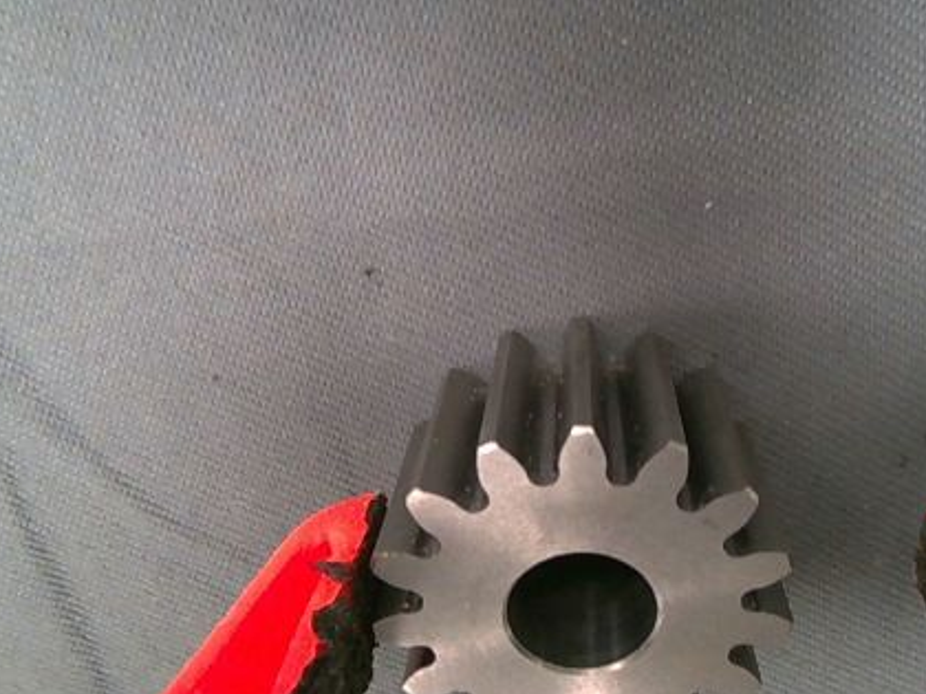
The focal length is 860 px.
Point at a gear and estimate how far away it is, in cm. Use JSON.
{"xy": [587, 589], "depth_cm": 9.4}
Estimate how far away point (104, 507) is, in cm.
11.2
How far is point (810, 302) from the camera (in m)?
0.101
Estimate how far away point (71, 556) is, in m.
0.115
